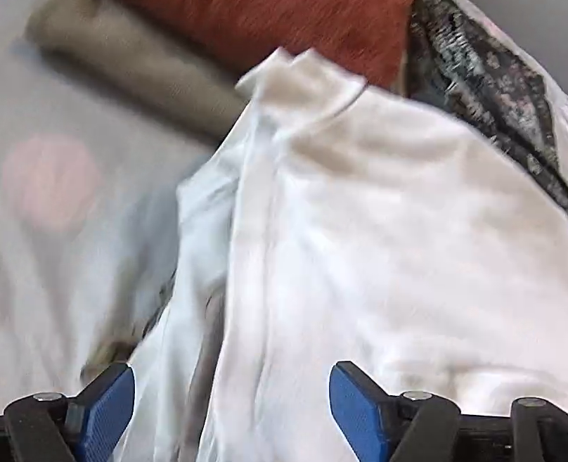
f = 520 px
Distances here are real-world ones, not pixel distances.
Say how far the point at (217, 100) is from the point at (188, 81). Round it. Answer: ~1 inch
In the actual world, the point at (376, 60) is how far from the point at (254, 37)? Round it. Answer: ~4 inches
Roughly how far is the point at (68, 50) from the point at (517, 161) in the actual scene? Round it. Answer: ~15 inches
So how far away from us is the point at (188, 81) in this picture? Round it. Answer: ~15 inches
Camera-to-point at (217, 100) range? Round it. Answer: ~15 inches
What's the range from the camera to the point at (517, 161)? Round it. Answer: ~16 inches
